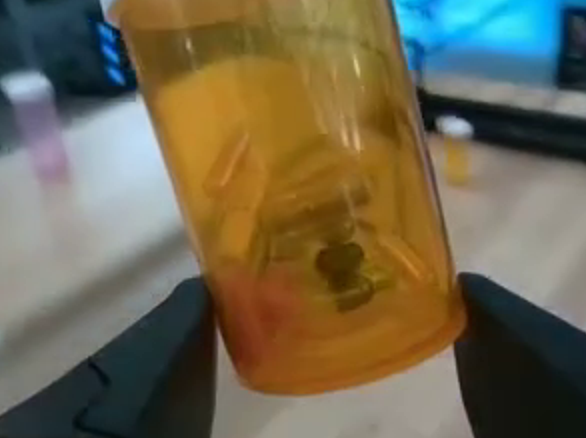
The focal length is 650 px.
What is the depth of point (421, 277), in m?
0.092
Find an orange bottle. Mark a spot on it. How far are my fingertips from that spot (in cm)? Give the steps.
Where the fingertips would meet: pixel (330, 309), depth ≈ 11.0 cm
Orange bottle: pixel (295, 131), depth ≈ 8.7 cm
Ahead = object depth - fingertip depth = 8.7 - 11.0 = -2.3 cm
Right of the fingertips ≈ -0.7 cm
Down from the fingertips ≈ -2.8 cm
Straight-line distance = √(ahead² + right² + down²) = √((-2.3)² + (-0.7)² + (-2.8)²) = 3.7 cm
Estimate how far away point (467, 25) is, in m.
3.755
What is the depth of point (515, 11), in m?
3.822
